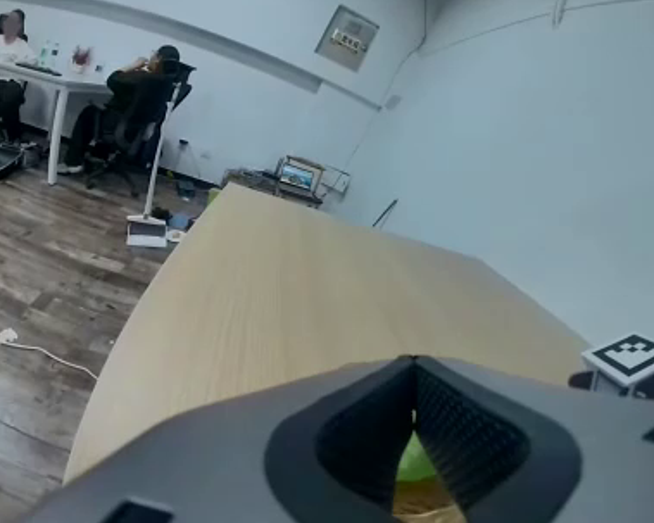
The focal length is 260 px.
Query: Could you estimate how far the spot at pixel (356, 33) is from the camera, in m?
Result: ~1.97 metres
Query: Need to know if the spot at pixel (591, 147) is further from the camera than the spot at pixel (408, 109). (yes/no)
Result: No
Query: Estimate the real-world distance between the spot at pixel (304, 185) and the spot at pixel (408, 109). (in m)
Result: ~1.15 metres
Query: In this image, which is closer: the spot at pixel (458, 47) or the spot at pixel (377, 76)?
Result: The spot at pixel (458, 47)
